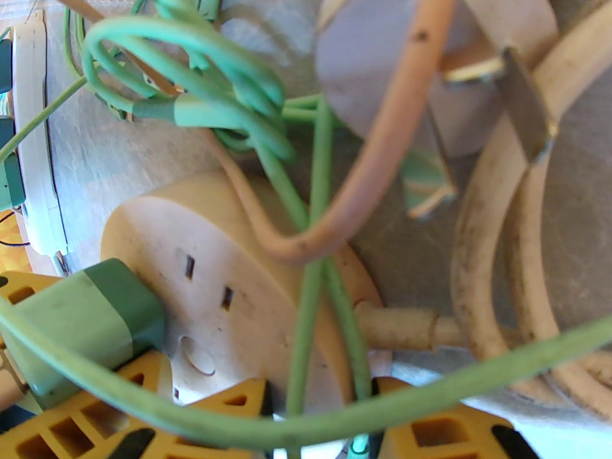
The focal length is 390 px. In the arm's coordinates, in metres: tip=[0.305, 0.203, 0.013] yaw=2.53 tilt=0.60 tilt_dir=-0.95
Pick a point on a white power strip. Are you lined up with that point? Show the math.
White power strip: at (41, 210)
Going straight down, the gripper lands at: (319, 380)
Gap right in the image ≈ -0.270 m
Gap up in the image ≈ -0.012 m (measured in the arm's xy plane; from this camera angle, the point appears above the landing spot)
Image right, in the arm's axes = (cos(yaw), sin(yaw)) = (cos(2.53), sin(2.53)) = (-0.819, 0.574)
Image up, in the arm's axes = (-sin(yaw), cos(yaw)) = (-0.574, -0.819)
Move = gap right × image right + gap up × image up = -0.270 × (-0.819, 0.574) + (-0.012) × (-0.574, -0.819) = (0.228, -0.145) m
New position = tip + move = (0.305, 0.203) + (0.228, -0.145) = (0.533, 0.058) m
Distance to move = √(0.228² + (-0.145)²) = 0.270 m
Lined up (within 0.02 m)? 0.270 ≥ 0.02, so no
